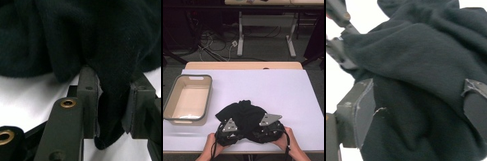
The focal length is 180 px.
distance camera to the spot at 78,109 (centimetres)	7
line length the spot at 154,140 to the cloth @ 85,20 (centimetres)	6
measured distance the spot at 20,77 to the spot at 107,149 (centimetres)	6
